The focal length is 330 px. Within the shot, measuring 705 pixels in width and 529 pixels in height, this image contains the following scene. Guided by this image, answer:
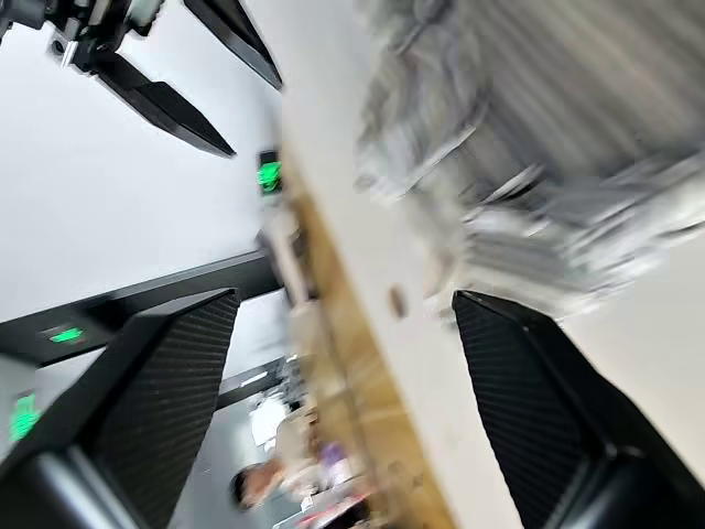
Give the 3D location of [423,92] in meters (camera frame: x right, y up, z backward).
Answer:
(0.050, 0.137, -0.240)

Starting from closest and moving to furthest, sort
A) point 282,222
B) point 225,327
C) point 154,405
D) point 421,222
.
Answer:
point 154,405 < point 225,327 < point 421,222 < point 282,222

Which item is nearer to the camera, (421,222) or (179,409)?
(179,409)

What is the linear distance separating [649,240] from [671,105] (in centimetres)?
5.2

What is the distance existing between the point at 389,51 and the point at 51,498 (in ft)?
1.034

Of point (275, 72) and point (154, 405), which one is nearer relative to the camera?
point (154, 405)

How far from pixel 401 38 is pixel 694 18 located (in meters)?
0.187

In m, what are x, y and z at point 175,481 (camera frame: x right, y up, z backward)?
(-0.036, -0.040, -0.068)

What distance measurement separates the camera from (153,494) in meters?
0.060

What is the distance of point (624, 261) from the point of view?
0.150 m

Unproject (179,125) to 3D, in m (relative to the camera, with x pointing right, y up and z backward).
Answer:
(-0.101, 0.091, -0.193)

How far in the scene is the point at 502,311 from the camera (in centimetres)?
7.5

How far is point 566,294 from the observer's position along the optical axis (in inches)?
7.06

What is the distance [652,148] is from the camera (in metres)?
0.132

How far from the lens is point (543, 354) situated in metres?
0.061

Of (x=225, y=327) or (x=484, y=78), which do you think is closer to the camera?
(x=225, y=327)

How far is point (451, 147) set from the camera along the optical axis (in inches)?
9.18

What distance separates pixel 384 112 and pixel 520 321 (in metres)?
0.263

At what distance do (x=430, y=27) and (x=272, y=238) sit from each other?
563 mm

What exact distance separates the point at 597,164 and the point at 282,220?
64.4 centimetres

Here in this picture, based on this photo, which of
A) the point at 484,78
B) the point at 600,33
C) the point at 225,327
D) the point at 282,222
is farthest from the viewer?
the point at 282,222

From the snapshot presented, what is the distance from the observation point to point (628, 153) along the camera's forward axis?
0.140 m

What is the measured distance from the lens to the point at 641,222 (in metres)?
0.140
